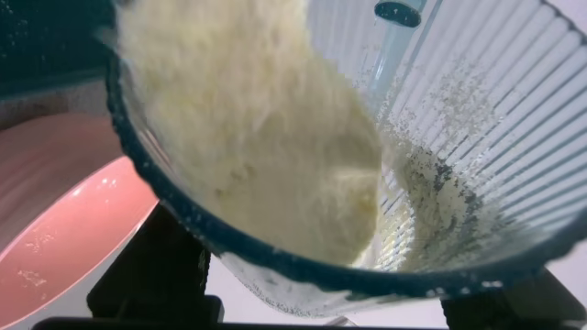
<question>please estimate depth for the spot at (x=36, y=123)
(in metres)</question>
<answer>Roughly 0.165 metres</answer>
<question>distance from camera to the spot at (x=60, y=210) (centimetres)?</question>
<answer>Roughly 23.5 centimetres</answer>
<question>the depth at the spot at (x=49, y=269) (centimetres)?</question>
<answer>Roughly 22.0 centimetres</answer>
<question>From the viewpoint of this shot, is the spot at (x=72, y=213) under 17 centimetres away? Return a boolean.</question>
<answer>False</answer>
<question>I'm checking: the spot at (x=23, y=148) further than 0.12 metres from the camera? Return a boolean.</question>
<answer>True</answer>
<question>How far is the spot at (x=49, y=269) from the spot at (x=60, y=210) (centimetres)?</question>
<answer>Roughly 4.5 centimetres</answer>
